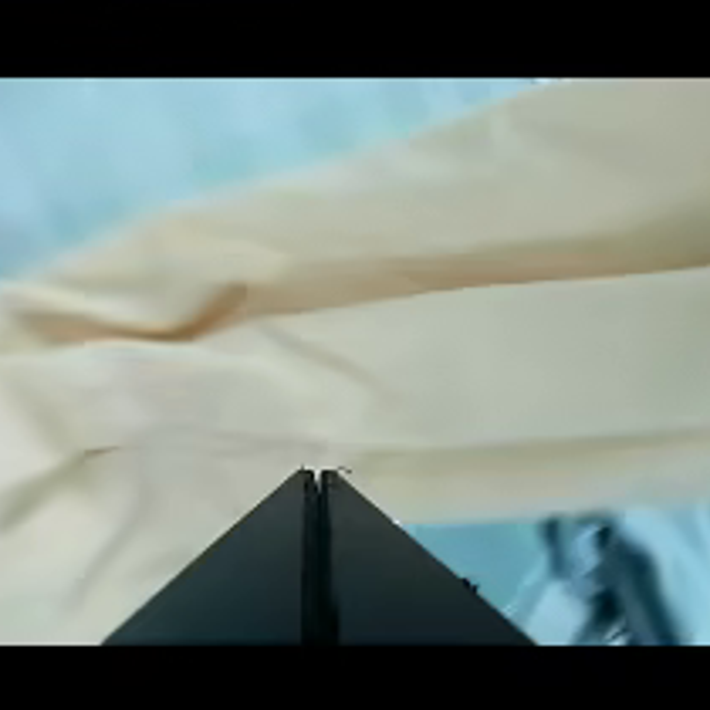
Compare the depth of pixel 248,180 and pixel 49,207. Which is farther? Pixel 248,180.
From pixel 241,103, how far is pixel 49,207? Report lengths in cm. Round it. 12 cm.
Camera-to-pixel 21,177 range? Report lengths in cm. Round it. 31 cm.
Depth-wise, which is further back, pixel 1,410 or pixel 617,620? Pixel 617,620.
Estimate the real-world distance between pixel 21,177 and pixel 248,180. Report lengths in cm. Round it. 11 cm.
